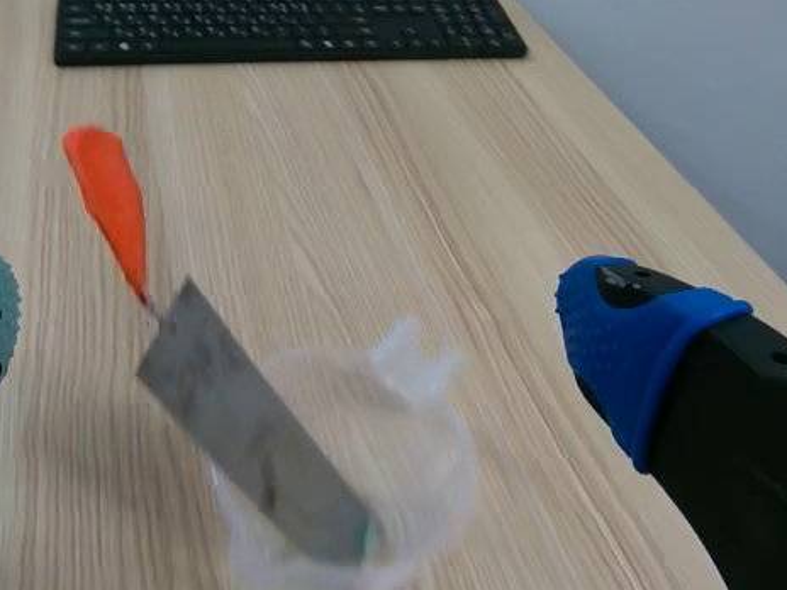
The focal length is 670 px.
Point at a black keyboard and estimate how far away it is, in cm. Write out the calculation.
Location: (111, 22)
Endpoints: (56, 24), (511, 24)
Apparent size = 511 - 56 = 455 px
Actual size ≈ 40.6 cm
Depth = focal length × actual size / apparent size = 670 × 40.6 / 455 = 59.8 cm
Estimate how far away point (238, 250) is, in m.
0.409
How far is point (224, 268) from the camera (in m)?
0.397
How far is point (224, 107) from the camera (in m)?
0.512
